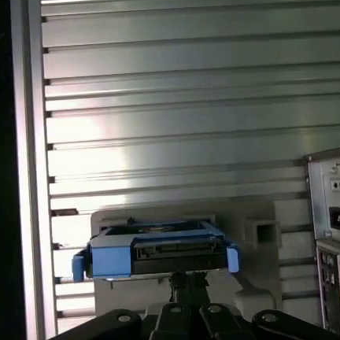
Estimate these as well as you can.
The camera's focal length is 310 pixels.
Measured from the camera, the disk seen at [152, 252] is 0.219 m away.
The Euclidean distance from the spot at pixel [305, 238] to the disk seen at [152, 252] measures 0.235 m.
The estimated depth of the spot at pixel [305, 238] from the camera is 0.374 m.
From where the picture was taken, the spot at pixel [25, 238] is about 0.364 m away.
